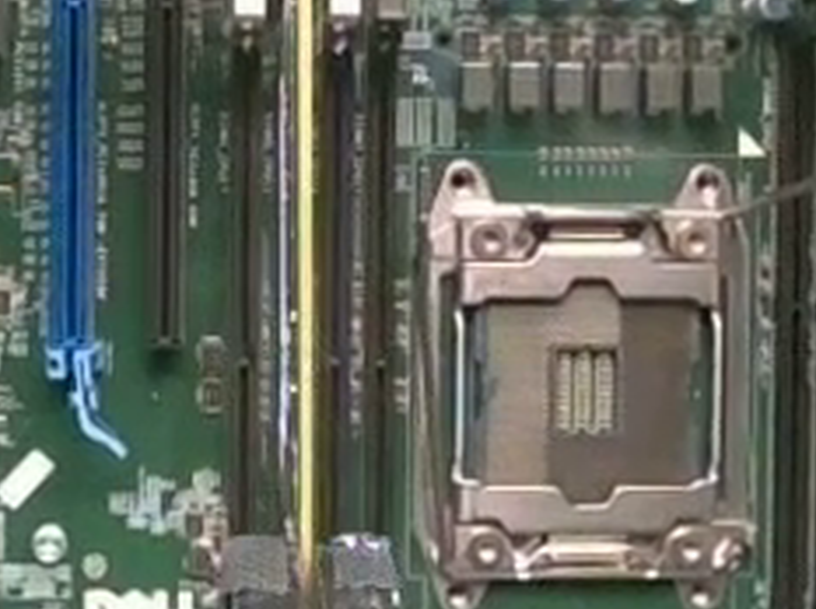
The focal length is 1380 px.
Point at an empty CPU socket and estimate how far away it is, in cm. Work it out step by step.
Position in the image: (579, 386)
Edges: (583, 208), (583, 582)
Size in pixels = 582 − 208 = 374 px
Real size ≈ 8.4 cm
Depth = focal length × real size ÷ size in pixels = 1380 × 8.4 ÷ 374 = 31.0 cm
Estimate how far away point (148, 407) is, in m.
0.312
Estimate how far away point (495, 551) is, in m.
0.308
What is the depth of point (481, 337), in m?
0.311
